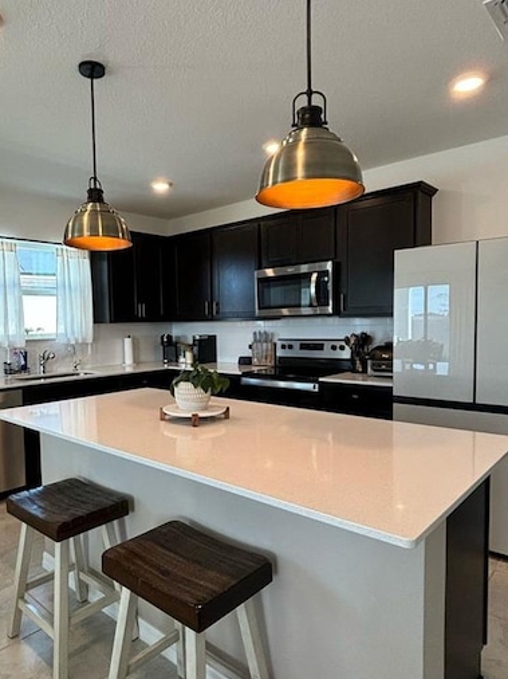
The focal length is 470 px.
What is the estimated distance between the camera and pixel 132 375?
4441 mm

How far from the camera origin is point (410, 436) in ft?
6.16

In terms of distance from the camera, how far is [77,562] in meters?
2.07

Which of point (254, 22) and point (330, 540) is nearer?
point (330, 540)

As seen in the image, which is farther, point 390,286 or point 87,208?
point 390,286

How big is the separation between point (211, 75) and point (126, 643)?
2478mm

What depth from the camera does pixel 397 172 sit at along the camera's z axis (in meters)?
3.91

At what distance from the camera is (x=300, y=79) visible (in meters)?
2.43

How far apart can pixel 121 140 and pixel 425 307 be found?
7.38 feet

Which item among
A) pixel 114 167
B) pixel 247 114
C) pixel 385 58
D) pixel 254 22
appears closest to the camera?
pixel 254 22

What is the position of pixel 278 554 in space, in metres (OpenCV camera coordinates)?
(0.07, 0.71, 1.55)

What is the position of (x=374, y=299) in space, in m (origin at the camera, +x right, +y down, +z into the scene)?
(0.89, -0.29, 3.75)

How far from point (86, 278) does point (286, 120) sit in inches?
103

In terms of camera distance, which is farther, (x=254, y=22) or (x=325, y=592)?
(x=254, y=22)

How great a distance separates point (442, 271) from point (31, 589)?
9.68ft

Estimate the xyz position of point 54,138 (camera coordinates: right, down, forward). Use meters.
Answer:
(-1.32, -1.30, 2.96)

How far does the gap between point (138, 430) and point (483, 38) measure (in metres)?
2.22

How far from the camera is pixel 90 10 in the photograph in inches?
69.6

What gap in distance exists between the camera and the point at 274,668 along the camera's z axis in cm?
158

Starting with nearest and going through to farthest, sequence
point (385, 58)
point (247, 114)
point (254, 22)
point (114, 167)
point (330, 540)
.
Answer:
point (330, 540)
point (254, 22)
point (385, 58)
point (247, 114)
point (114, 167)

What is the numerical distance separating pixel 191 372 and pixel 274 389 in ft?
6.21

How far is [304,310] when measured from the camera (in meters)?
4.08

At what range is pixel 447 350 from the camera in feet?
9.98
